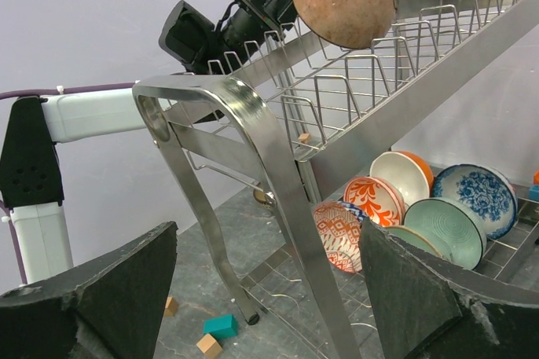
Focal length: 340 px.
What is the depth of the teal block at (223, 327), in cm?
55.0
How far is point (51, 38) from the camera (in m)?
0.649
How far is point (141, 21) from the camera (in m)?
0.734
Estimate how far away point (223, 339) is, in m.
0.550
